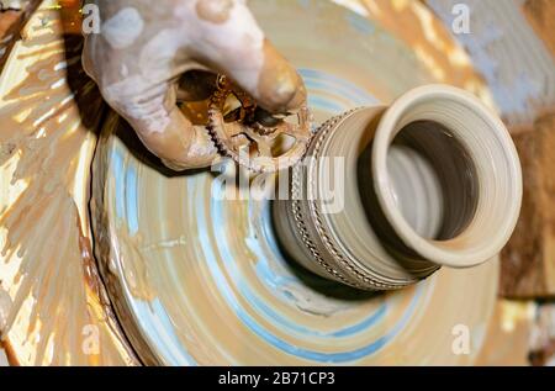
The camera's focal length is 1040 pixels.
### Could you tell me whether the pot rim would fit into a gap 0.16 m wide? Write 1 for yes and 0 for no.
1

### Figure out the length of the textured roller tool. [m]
Around 0.061 m.

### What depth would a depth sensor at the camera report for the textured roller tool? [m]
Around 0.601 m.

